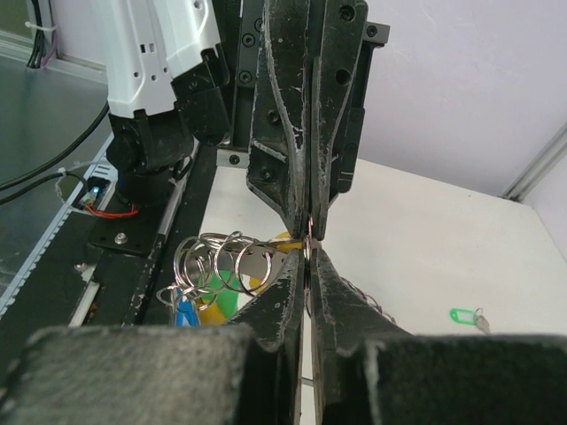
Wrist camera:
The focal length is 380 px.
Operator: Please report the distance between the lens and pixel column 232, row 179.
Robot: around 62.5 cm
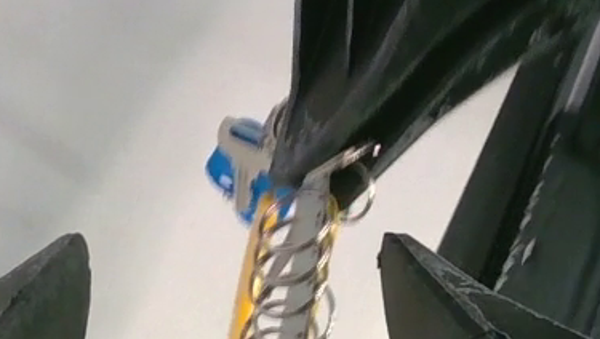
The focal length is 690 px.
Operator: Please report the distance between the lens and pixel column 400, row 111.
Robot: around 18.4 cm
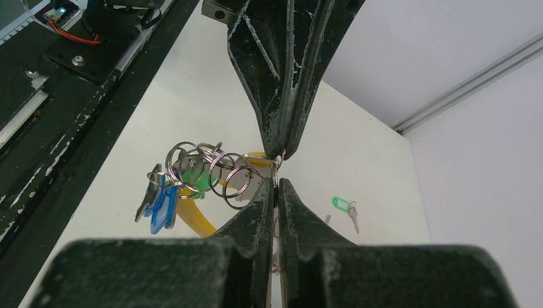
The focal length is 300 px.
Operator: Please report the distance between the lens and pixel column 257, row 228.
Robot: around 8.6 cm
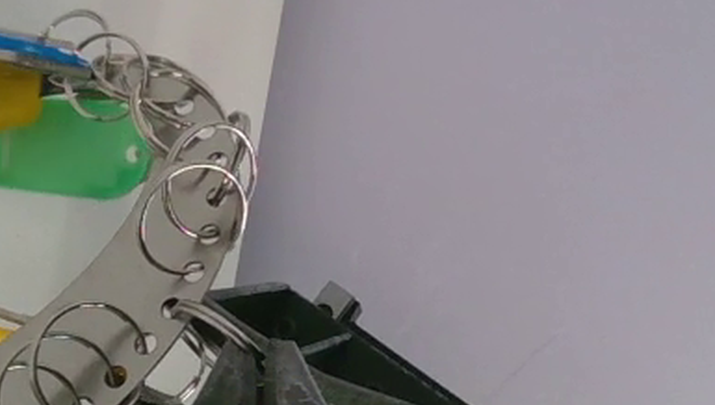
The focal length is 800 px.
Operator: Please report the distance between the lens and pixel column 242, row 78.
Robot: around 71.4 cm
